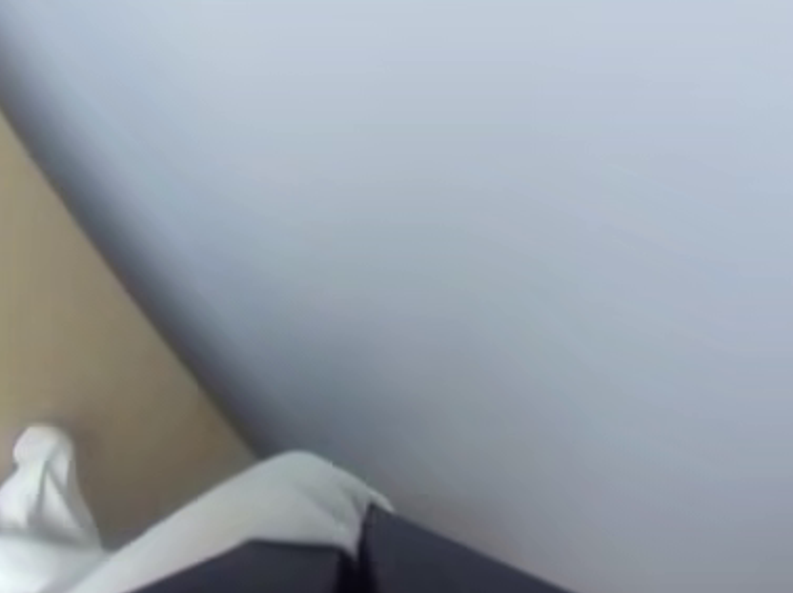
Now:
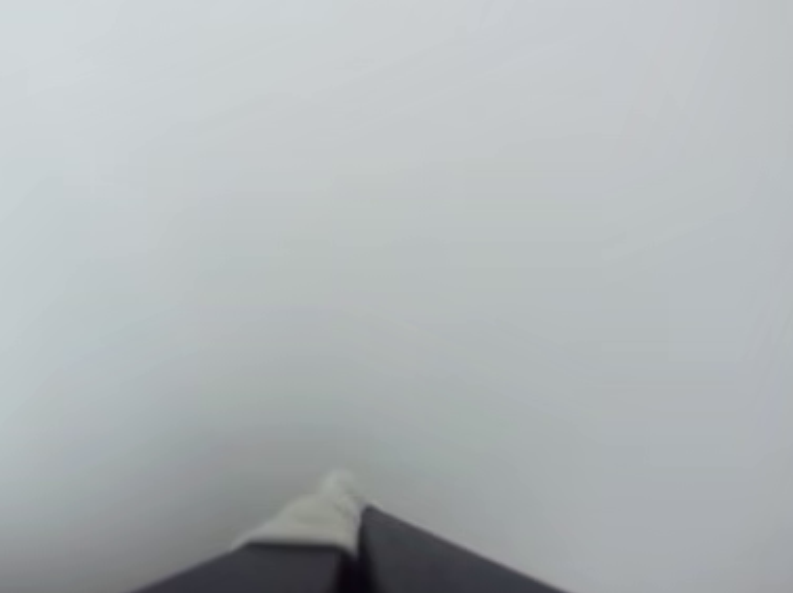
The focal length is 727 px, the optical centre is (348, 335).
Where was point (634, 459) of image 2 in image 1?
out of view
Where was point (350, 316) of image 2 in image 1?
out of view
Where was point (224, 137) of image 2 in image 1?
out of view
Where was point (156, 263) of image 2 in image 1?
out of view
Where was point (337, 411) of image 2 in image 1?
[684, 2]
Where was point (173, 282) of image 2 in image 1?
out of view
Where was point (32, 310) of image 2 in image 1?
out of view
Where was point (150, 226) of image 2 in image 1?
out of view
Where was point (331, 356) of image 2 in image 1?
out of view
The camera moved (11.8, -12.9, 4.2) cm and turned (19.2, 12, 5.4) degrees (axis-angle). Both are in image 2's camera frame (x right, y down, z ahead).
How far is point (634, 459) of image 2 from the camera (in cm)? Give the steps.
Match in image 1: out of view, so can't triangulate
Depth ≈ 49.0 cm
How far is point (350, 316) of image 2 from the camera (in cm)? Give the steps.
Match in image 1: out of view, so can't triangulate
Depth ≈ 42.0 cm
